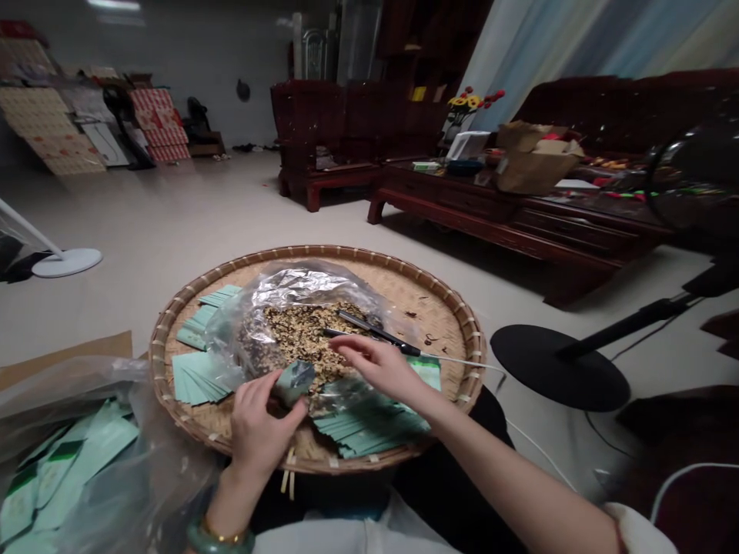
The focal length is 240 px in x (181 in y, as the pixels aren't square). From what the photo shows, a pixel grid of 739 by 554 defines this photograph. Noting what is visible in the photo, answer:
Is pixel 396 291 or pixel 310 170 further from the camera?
pixel 310 170

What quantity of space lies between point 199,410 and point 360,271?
59.4 centimetres

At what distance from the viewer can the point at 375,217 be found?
6.361 feet

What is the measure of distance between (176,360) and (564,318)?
1.66 m

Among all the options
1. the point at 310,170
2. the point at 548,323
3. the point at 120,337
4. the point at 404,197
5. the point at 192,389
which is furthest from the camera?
the point at 310,170

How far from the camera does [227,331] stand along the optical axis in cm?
35.6

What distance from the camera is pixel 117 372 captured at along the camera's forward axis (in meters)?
0.36

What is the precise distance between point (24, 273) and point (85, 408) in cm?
154.5

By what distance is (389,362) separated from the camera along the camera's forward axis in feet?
1.00

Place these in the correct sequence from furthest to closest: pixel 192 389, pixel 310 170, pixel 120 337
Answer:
pixel 310 170, pixel 120 337, pixel 192 389

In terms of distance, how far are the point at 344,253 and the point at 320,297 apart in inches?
12.67

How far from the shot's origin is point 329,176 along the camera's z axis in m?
1.90

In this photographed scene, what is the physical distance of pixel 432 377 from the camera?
19.38 inches

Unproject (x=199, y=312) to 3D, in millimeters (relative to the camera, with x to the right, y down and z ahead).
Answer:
(-401, 114, 491)

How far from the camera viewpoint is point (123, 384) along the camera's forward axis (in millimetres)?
449

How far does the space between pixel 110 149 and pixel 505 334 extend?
5.45 metres

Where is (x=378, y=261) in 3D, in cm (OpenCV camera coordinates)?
(2.2, -6.2, 76.3)

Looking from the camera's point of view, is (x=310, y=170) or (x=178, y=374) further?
(x=310, y=170)

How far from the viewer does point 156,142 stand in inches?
122.83

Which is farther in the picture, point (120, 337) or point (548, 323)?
point (548, 323)

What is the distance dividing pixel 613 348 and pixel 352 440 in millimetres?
1175

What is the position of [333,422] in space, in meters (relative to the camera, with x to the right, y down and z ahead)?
(-0.052, 0.277, 0.345)

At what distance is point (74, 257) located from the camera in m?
1.06
